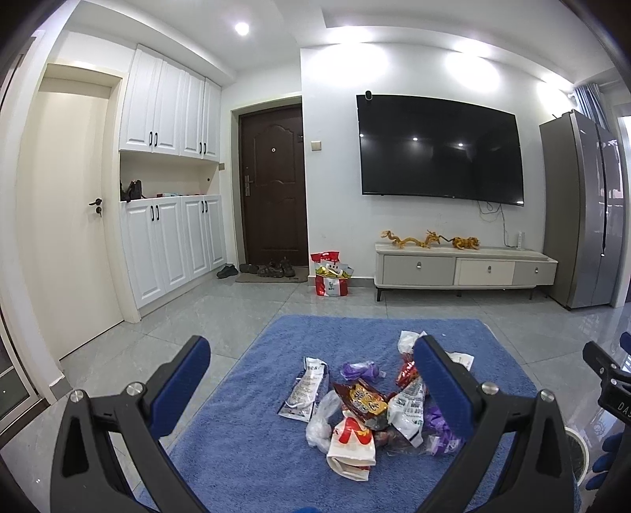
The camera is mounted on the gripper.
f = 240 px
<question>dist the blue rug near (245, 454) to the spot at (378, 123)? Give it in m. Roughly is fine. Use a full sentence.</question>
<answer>The 3D distance between the blue rug near (245, 454) and the spot at (378, 123) comes to 2.1 m.</answer>
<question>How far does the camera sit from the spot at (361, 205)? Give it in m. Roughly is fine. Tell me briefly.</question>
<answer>The spot at (361, 205) sits 1.9 m from the camera.</answer>
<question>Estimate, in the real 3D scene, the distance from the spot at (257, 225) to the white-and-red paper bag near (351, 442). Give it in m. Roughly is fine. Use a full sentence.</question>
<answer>The actual distance between the spot at (257, 225) and the white-and-red paper bag near (351, 442) is close to 2.8 m.</answer>
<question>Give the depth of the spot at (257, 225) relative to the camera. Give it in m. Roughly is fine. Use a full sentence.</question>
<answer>The spot at (257, 225) appears at a camera distance of 2.9 m.</answer>
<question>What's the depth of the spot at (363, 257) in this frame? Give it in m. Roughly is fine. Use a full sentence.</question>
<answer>Along the camera's viewing axis, the spot at (363, 257) is 2.1 m out.</answer>
